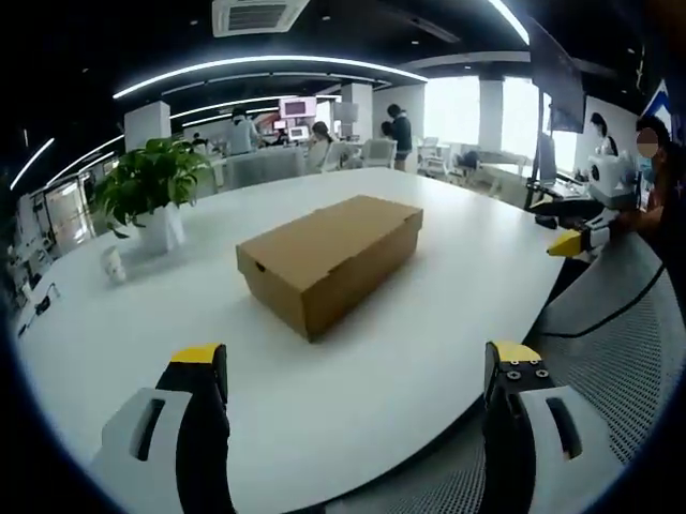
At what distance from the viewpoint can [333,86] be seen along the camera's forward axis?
5.756 m

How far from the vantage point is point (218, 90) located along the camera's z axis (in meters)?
4.076

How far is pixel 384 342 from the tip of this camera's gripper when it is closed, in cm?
16.4

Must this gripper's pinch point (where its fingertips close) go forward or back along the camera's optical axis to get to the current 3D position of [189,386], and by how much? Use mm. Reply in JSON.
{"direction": "back", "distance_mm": 67}

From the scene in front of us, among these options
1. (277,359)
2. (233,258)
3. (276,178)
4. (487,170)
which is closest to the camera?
(277,359)

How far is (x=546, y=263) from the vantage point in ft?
1.290

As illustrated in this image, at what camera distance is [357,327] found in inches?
11.42

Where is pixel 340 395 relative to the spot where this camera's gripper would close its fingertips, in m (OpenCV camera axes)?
(-0.010, 0.104, 0.079)

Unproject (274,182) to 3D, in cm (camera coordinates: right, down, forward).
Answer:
(-39.5, -33.6, 107.9)

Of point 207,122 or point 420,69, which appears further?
point 207,122

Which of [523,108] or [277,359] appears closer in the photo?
[277,359]

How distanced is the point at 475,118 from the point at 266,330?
569.5 centimetres

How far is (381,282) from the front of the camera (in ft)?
1.199

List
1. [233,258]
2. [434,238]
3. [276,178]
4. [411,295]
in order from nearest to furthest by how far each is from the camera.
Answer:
[411,295]
[233,258]
[434,238]
[276,178]

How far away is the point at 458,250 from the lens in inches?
18.14

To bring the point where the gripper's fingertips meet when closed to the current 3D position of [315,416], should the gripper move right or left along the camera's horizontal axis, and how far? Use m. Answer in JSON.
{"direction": "left", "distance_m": 0.035}

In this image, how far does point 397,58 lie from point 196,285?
5971mm

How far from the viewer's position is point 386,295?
346 millimetres

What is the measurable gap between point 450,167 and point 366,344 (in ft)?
15.404

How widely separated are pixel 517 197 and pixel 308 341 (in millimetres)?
2388

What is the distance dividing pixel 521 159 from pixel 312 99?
4.168 meters

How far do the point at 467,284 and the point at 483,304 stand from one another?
56 millimetres

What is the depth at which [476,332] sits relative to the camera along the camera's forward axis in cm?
26.5

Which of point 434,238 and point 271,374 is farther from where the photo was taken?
point 434,238

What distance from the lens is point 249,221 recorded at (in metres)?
0.625

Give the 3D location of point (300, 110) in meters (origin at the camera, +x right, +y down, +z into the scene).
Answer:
(-0.826, -2.192, 3.082)

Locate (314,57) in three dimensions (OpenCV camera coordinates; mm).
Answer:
(-754, -3798, 3282)
